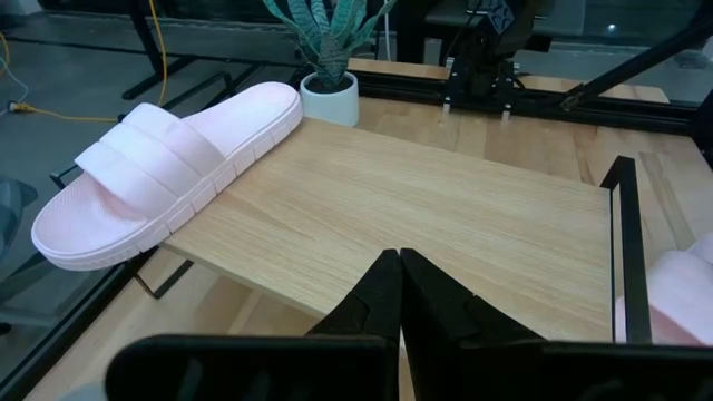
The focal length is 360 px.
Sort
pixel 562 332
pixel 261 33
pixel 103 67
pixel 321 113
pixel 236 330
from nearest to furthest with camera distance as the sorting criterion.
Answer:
pixel 562 332 → pixel 236 330 → pixel 321 113 → pixel 103 67 → pixel 261 33

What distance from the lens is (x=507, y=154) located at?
1.943ft

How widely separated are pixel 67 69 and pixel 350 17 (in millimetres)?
3791

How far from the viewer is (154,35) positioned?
3.09m

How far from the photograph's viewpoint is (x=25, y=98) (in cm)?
279.2

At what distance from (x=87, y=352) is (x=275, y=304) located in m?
0.19

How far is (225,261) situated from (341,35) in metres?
0.43

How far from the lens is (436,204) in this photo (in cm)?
30.0

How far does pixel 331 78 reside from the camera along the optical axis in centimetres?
61.0

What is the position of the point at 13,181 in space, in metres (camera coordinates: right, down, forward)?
(-1.227, -0.081, 1.267)

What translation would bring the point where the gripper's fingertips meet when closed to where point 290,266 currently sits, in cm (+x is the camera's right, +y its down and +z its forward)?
(-6.0, 2.6, 14.7)

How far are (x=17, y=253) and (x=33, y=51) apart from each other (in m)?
3.01

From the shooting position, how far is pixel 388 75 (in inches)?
30.90

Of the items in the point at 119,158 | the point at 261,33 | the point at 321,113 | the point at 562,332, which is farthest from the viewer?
the point at 261,33

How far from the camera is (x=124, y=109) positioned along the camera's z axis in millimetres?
2619

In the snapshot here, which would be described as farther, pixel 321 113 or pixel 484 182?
pixel 321 113

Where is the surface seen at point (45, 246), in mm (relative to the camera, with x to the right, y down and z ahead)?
(-205, 28, 232)

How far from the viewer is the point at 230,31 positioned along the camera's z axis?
3720mm

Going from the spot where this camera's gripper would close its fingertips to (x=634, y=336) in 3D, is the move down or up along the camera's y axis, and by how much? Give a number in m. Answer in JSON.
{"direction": "down", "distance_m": 0.051}

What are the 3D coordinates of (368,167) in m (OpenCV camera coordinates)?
(0.008, -0.034, 0.337)

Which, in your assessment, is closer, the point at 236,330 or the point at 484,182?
the point at 484,182

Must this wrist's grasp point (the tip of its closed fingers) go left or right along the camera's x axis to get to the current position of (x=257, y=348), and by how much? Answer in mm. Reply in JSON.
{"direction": "left", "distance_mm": 20}

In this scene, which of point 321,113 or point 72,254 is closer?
point 72,254

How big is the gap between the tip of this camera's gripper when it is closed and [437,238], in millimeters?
171

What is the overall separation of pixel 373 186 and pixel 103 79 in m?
3.60

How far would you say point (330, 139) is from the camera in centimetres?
37.2

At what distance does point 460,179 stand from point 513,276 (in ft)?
0.34
